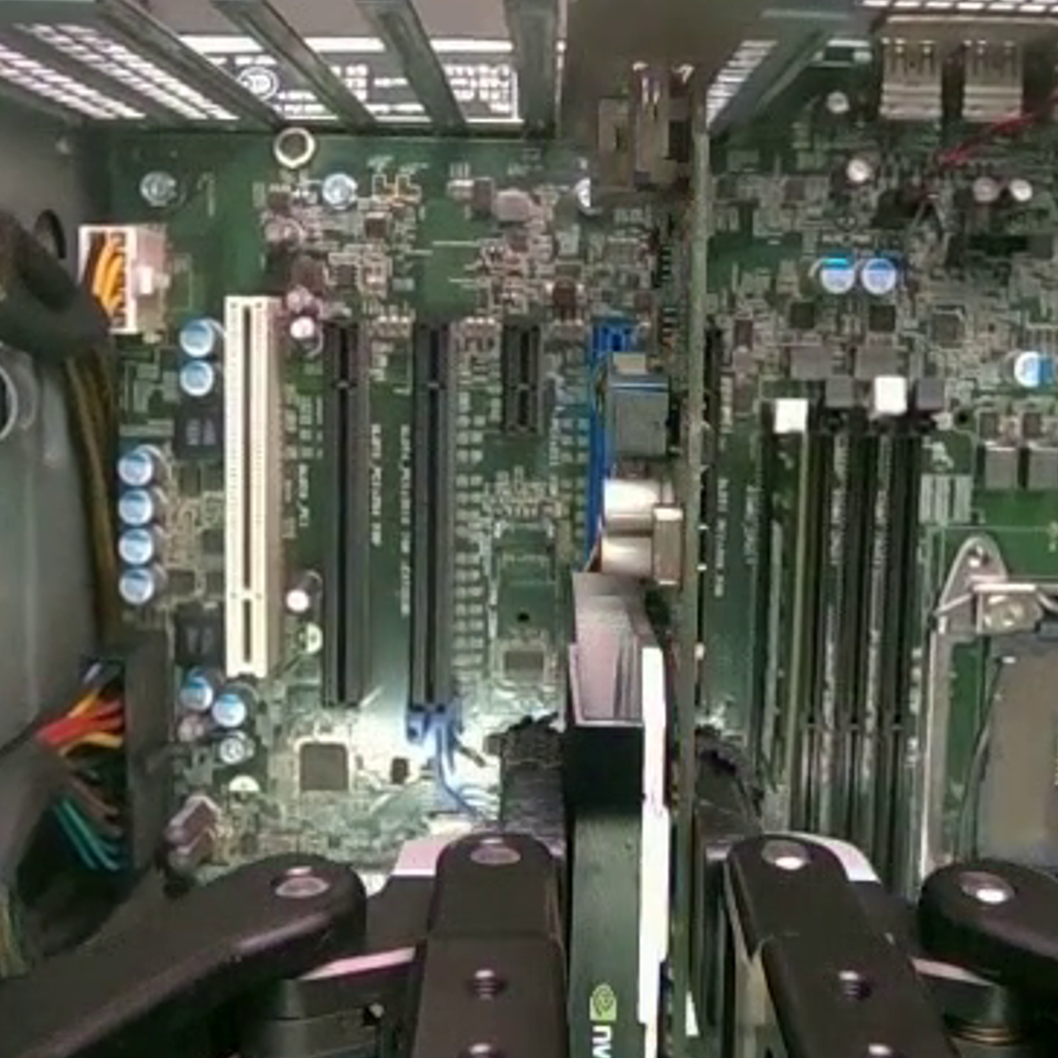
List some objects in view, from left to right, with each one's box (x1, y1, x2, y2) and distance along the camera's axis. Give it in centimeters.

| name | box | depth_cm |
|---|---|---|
| blue silver capacitor | [116, 445, 169, 488] | 26.0 |
| blue silver capacitor | [116, 526, 166, 567] | 26.1 |
| blue silver capacitor | [119, 567, 166, 607] | 26.2 |
| blue silver capacitor | [177, 360, 218, 398] | 25.9 |
| blue silver capacitor | [177, 317, 224, 360] | 25.9 |
| blue silver capacitor | [177, 669, 218, 715] | 26.4 |
| white PCI slot | [224, 296, 285, 677] | 25.6 |
| black PCIe slot | [320, 320, 372, 706] | 26.0 |
| black RAM slot | [407, 323, 456, 712] | 26.2 |
| black RAM slot | [500, 320, 544, 436] | 25.8 |
| blue silver capacitor | [814, 256, 857, 296] | 25.7 |
| blue silver capacitor | [857, 256, 901, 296] | 25.7 |

